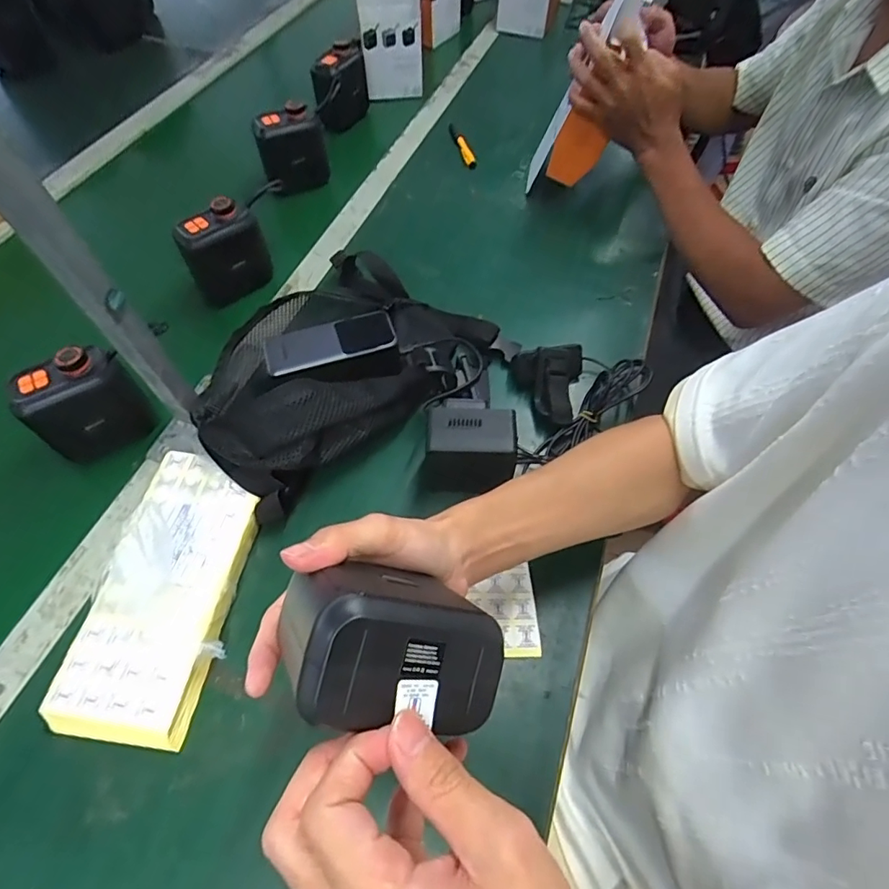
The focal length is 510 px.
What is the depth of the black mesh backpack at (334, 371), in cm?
50.1
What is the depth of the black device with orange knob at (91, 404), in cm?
47.5
